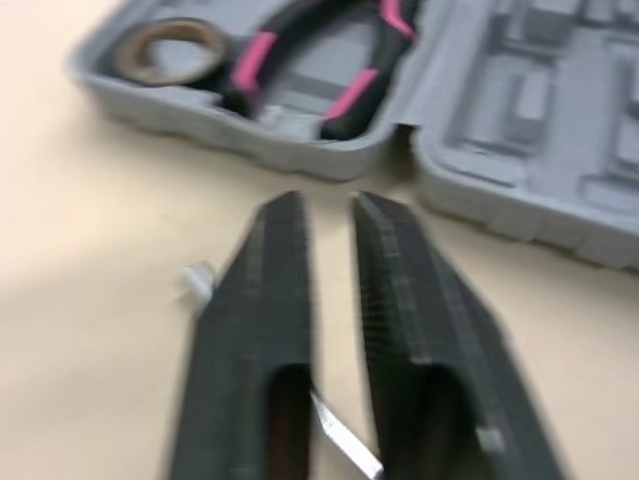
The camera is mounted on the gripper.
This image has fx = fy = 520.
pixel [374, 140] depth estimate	0.171 metres
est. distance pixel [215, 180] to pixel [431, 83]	0.085 metres
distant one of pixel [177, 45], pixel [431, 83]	pixel [177, 45]
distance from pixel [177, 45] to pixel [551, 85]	0.152 metres
